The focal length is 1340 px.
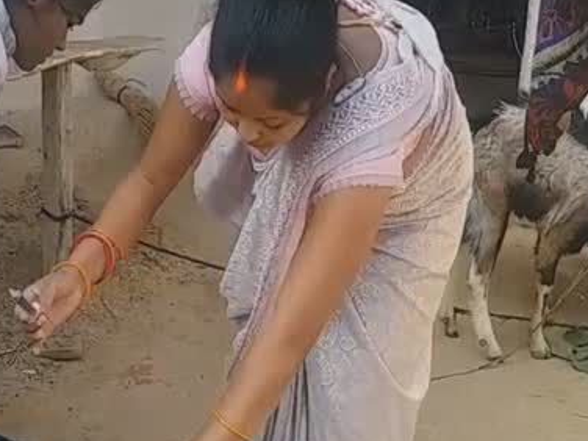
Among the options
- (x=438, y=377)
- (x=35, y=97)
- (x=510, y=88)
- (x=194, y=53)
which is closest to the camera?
(x=194, y=53)

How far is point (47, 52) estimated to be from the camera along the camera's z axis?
250 centimetres

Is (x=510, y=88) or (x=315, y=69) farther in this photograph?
(x=510, y=88)

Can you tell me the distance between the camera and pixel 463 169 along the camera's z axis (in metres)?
2.60

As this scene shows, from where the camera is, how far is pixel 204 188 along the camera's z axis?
2.74 m

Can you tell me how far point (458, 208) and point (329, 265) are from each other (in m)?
0.52

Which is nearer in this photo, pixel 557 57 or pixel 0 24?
pixel 0 24

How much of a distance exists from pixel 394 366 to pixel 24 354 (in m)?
1.93

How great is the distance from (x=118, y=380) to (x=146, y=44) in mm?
1358

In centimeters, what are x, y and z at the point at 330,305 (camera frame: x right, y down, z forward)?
(6, 14, 222)

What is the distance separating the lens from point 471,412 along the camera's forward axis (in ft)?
13.9

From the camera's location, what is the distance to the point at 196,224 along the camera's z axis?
211 inches

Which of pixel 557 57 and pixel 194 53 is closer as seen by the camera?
pixel 194 53

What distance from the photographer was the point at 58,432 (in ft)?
12.4

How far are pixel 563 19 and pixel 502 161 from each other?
603 mm

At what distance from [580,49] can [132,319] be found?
1.94 m

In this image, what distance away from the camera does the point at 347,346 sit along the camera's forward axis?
260 centimetres

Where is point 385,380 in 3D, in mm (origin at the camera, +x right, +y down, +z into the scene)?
(177, 312, 2626)

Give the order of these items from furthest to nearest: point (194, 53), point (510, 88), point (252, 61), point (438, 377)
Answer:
point (510, 88) → point (438, 377) → point (194, 53) → point (252, 61)

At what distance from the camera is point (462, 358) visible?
4.60 metres

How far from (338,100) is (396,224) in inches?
14.7

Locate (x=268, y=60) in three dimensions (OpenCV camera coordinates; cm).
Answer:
(-4, -25, 205)

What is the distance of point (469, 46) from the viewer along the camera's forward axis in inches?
332
